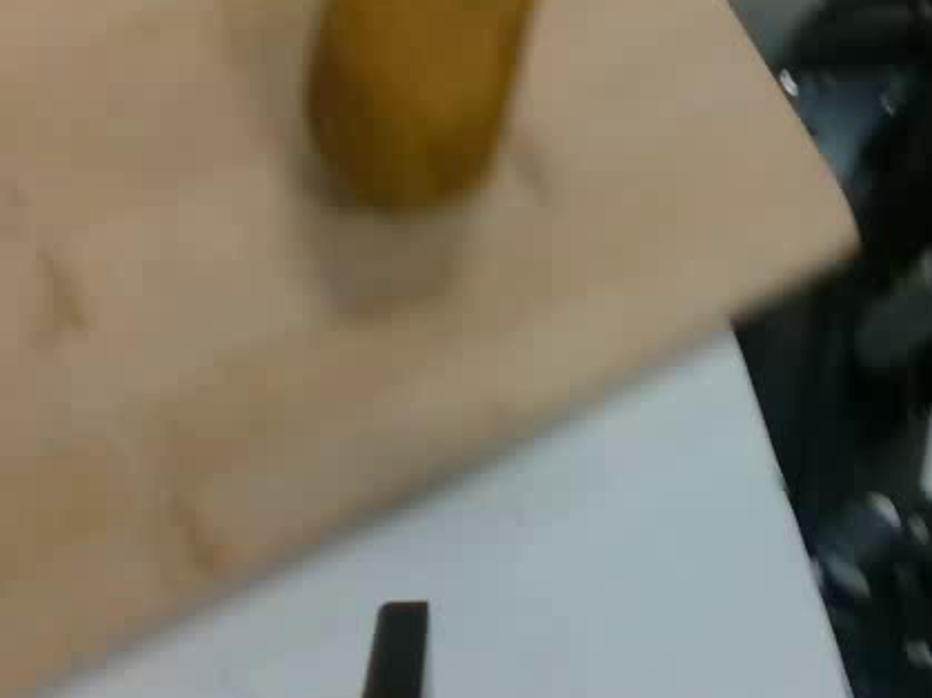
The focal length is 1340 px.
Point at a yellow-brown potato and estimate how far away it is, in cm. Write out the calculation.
Position in the image: (425, 18)
Opposite edges: (325, 8), (518, 53)
Apparent span = √((518 - 325)² + (53 - 8)²) = 198 px
True span ≈ 4.4 cm
Distance from the camera = focal length · true span / apparent span = 1340 · 4.4 / 198 = 29.8 cm
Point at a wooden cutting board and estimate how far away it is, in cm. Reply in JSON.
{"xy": [110, 363], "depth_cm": 33.9}
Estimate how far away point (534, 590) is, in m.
0.352
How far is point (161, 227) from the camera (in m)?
0.347
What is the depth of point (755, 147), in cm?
36.3
